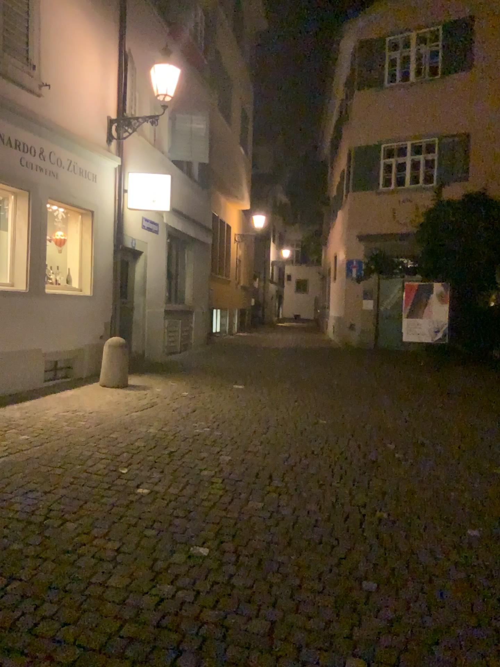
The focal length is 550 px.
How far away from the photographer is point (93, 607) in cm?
254

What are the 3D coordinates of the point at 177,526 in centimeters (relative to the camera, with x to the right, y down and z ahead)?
(-45, 125, 344)

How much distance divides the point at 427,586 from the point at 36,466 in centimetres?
291

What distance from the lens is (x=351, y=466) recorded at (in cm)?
487

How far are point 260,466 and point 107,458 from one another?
4.21 ft

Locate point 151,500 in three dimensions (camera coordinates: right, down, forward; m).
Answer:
(-0.68, 1.21, 3.80)

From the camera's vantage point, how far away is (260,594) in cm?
274

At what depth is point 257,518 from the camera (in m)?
3.65

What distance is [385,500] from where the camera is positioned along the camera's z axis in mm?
4145

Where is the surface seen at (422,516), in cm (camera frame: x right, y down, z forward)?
(123, 135, 390)

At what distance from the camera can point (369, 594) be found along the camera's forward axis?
2824 mm

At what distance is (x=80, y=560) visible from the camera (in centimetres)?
294

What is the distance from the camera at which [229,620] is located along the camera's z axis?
8.25ft

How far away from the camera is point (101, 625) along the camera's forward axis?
242 cm
